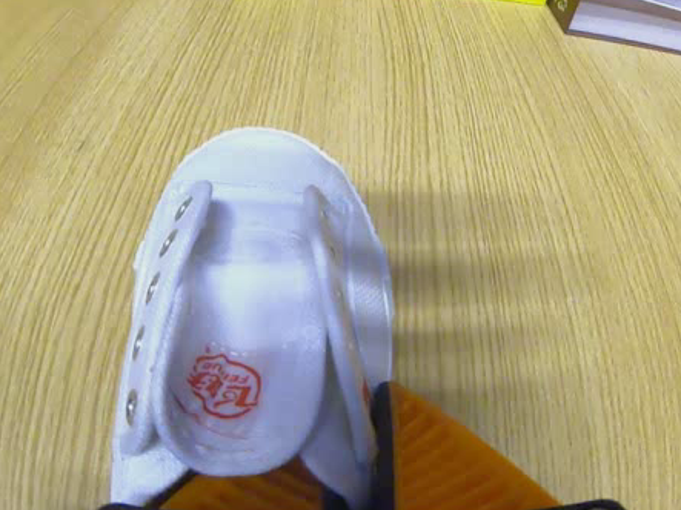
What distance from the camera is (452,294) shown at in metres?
0.200

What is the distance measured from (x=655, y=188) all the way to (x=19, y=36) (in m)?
0.457

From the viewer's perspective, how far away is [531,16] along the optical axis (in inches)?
12.77

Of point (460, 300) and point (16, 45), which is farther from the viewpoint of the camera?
point (16, 45)

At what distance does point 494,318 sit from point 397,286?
0.136ft

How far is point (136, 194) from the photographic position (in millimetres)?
225

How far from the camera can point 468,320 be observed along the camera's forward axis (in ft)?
0.634

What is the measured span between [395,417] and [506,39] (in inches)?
11.52

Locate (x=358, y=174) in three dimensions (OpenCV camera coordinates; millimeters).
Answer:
(9, -43, 232)

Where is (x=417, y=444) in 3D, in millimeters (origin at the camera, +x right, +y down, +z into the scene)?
(19, 55, 118)

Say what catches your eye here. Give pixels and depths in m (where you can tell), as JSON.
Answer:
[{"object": "white canvas shoe", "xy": [257, 306]}, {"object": "wooden table", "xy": [589, 231], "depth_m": 0.216}]

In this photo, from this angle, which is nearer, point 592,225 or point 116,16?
point 592,225

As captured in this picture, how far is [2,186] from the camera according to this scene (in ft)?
0.739

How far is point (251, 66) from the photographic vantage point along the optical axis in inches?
10.88

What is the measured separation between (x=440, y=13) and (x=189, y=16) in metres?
0.182

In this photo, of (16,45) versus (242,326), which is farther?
(16,45)

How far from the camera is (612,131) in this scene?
0.253 m

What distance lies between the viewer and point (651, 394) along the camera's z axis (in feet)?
0.565
